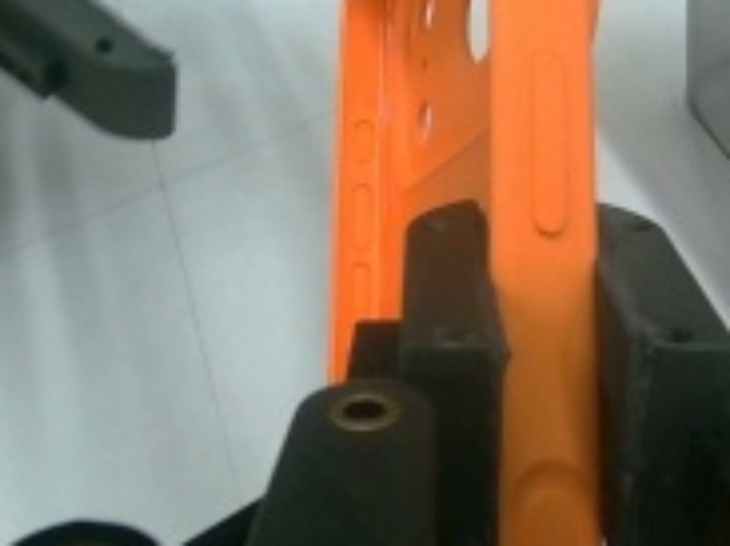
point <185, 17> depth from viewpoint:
35.7 cm
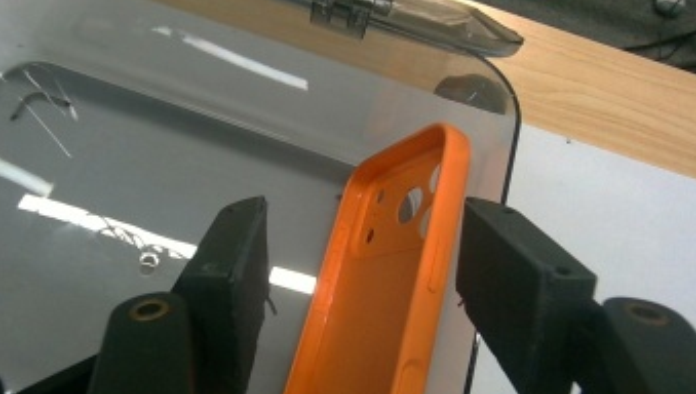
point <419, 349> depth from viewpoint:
12.7 cm
